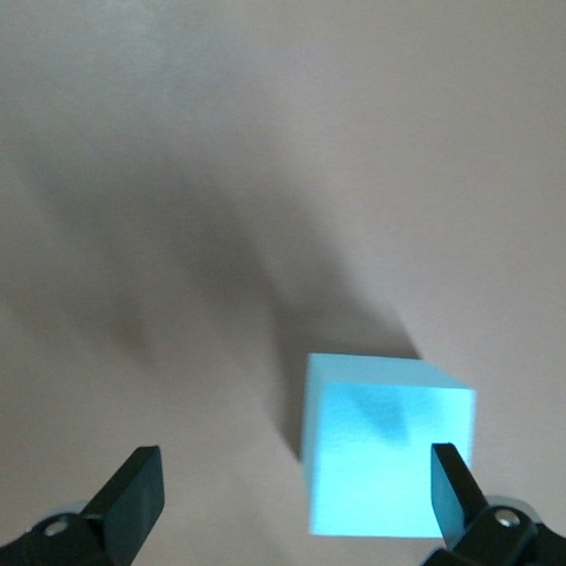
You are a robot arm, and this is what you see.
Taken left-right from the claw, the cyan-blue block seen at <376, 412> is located 2.9 cm right.
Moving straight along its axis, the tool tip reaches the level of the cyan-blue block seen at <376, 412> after 0.8 cm.
